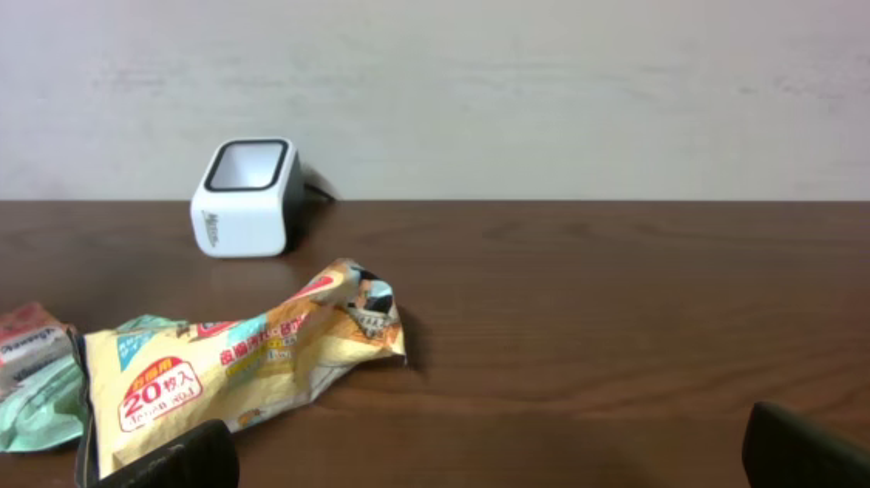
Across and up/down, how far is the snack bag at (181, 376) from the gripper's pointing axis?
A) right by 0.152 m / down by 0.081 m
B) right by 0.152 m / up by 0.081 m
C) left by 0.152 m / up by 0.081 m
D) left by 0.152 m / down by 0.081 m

D)

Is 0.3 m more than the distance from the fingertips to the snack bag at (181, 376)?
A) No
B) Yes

B)

